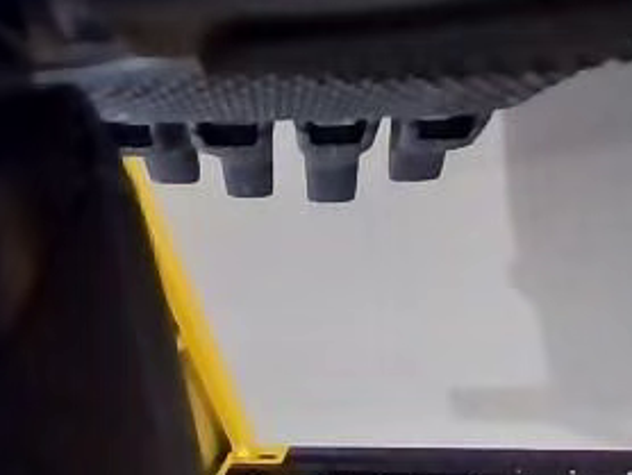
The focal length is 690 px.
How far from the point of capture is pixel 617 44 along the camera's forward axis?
0.065 metres

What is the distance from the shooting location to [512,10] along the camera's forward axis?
6.1 cm

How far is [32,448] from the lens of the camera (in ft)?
0.184

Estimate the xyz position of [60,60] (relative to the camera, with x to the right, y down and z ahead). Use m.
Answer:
(-0.022, -0.015, 0.058)

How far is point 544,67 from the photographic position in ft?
0.223

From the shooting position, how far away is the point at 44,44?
5.6cm

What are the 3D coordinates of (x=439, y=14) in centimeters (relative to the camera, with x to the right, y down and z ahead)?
(1.0, -1.9, 6.0)

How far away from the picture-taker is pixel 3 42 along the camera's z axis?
0.055m

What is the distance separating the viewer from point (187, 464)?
0.072 metres

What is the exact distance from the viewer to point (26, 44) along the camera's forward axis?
0.056 meters

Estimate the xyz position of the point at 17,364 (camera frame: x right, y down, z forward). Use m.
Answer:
(-0.025, 0.011, 0.055)

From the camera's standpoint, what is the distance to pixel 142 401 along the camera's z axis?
65 mm
